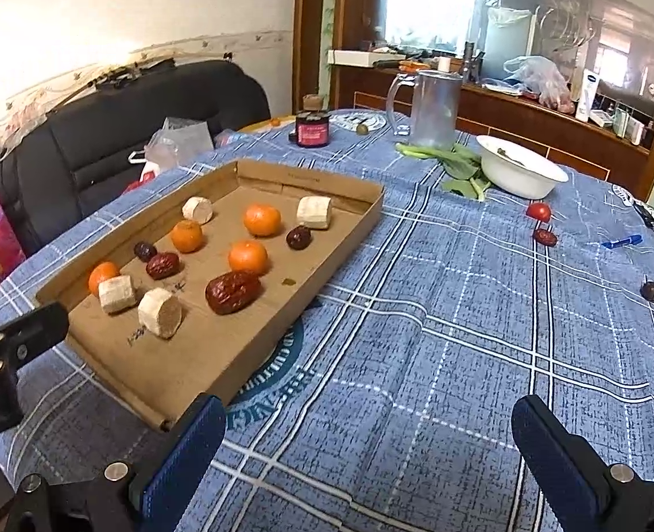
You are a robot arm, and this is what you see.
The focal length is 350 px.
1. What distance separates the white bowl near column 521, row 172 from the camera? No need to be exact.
Around 411 mm.
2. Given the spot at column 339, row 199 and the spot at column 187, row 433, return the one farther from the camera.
Probably the spot at column 339, row 199.
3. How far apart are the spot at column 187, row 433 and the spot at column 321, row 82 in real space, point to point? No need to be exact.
It comes to 1754 mm.
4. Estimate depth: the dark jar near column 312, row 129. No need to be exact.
Maybe 562 mm.
